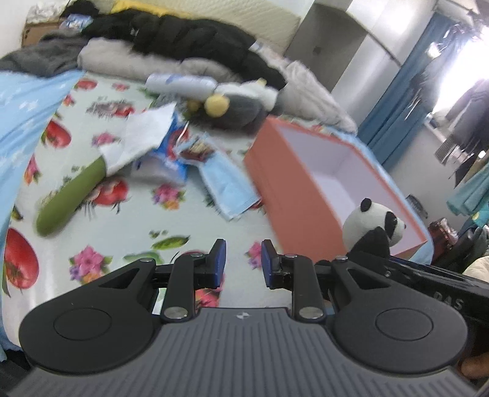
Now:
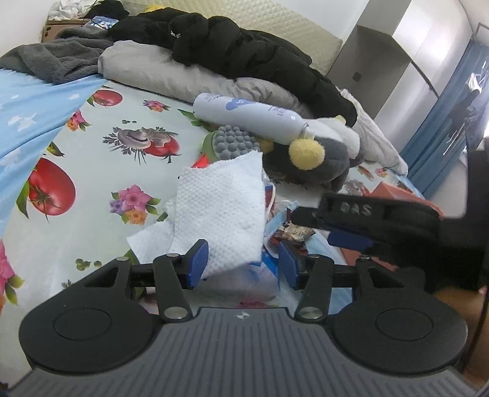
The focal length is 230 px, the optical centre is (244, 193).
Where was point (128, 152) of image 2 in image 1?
[102, 116]
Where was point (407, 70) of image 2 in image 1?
[364, 41]
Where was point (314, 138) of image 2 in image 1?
[223, 94]
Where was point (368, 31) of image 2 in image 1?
[325, 8]
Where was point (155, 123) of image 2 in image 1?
[119, 97]
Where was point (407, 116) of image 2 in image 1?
[368, 85]
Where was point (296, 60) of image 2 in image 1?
[227, 41]
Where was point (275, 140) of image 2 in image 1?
[196, 99]
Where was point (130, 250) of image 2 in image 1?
[100, 156]
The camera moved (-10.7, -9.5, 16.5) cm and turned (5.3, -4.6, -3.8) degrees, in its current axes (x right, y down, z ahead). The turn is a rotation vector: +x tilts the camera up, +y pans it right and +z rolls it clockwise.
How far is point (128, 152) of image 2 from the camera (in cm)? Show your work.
Match in image 1: (102, 116)
Lens distortion: too large to triangulate
Depth by eye ~ 29.7 cm
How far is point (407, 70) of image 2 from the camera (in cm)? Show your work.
Match in image 1: (364, 41)
Lens distortion: too large to triangulate
Depth by eye ~ 140.2 cm
